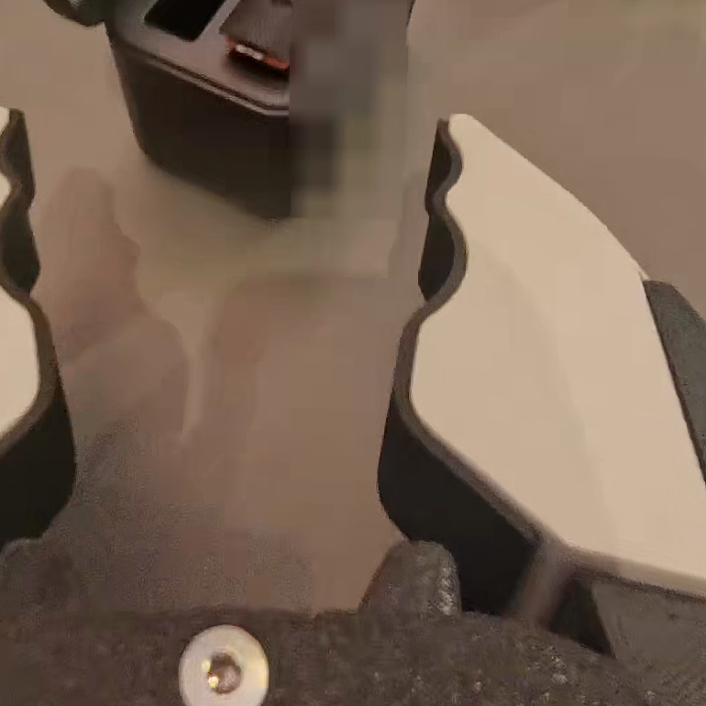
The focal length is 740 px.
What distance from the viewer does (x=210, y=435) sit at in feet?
0.522

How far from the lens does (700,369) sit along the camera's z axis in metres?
0.087

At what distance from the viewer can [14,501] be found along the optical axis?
7.1cm

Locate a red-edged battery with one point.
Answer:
(285,11)

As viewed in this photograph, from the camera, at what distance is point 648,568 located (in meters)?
0.071

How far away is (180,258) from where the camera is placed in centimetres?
16.7

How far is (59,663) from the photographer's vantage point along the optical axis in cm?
5.4

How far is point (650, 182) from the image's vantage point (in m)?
0.188
